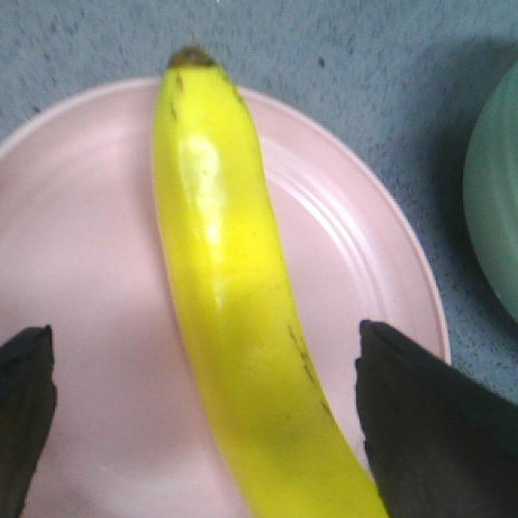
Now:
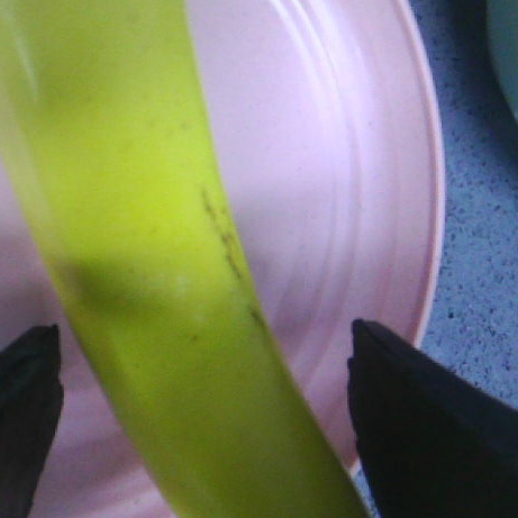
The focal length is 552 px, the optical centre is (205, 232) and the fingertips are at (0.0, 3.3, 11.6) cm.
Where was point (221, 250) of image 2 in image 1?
[301, 361]
